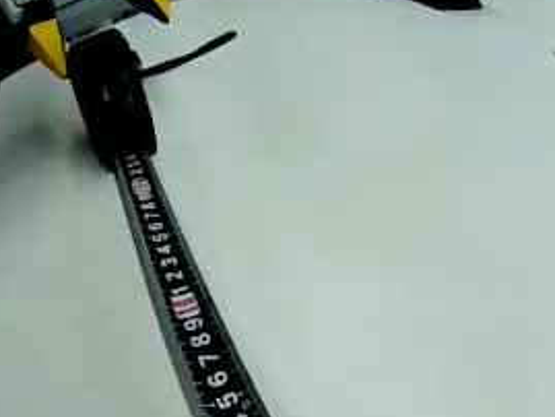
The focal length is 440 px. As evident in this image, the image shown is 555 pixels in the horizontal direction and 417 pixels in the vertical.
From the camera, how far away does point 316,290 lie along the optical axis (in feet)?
0.63

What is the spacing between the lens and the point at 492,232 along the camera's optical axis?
0.671ft

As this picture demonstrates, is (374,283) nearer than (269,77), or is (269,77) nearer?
(374,283)

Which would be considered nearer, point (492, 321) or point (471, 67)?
point (492, 321)

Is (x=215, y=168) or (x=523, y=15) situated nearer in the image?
(x=215, y=168)

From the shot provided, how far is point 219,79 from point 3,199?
0.20m

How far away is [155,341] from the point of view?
0.18 m

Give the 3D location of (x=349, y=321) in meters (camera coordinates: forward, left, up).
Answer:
(0.179, -0.030, -0.047)

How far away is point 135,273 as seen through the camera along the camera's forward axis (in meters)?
0.21

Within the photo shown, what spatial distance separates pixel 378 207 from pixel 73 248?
174 mm

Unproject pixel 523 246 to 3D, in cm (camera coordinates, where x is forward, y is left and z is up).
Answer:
(19.6, -12.3, -1.5)

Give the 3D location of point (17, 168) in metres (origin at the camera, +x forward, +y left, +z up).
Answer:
(0.322, 0.218, 0.043)

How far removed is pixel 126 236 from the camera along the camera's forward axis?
236mm

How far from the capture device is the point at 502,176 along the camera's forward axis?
0.23 m

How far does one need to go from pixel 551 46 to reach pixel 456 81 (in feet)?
0.56

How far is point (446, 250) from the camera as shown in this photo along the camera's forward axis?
0.20 meters

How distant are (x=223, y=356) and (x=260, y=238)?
7.0cm

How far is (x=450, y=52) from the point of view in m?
0.35

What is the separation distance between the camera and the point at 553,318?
164 millimetres

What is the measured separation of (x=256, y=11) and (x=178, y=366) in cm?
43.2

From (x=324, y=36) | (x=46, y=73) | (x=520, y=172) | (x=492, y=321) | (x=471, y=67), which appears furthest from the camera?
(x=46, y=73)

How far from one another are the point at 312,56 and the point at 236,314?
0.26 metres

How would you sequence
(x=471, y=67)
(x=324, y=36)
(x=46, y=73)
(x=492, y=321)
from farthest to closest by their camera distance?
(x=46, y=73) > (x=324, y=36) > (x=471, y=67) > (x=492, y=321)
